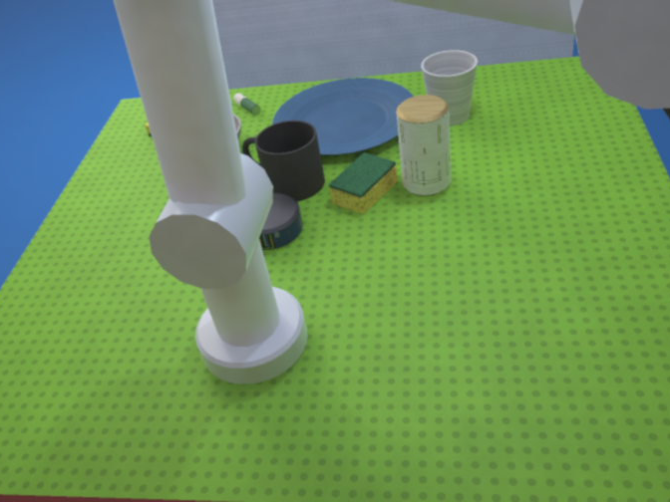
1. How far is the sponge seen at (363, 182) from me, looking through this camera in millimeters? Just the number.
904
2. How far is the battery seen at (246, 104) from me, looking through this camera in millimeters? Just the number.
1156
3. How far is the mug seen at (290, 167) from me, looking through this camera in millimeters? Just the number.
913
